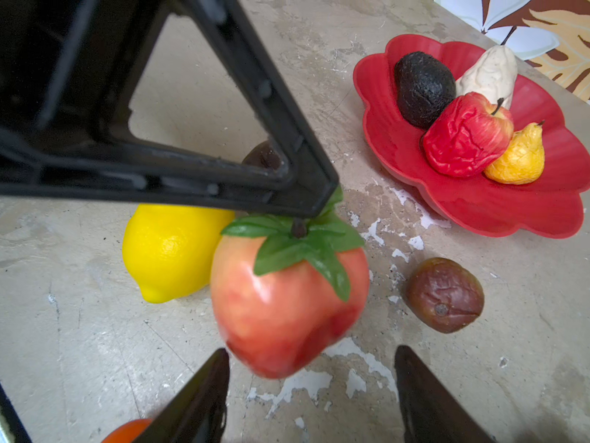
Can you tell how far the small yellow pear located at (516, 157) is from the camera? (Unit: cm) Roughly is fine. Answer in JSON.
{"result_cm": 23}
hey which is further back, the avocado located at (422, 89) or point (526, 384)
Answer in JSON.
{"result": "avocado located at (422, 89)"}
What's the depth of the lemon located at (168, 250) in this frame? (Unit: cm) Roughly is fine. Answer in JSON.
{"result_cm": 15}
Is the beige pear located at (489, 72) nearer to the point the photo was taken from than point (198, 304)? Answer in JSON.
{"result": false}
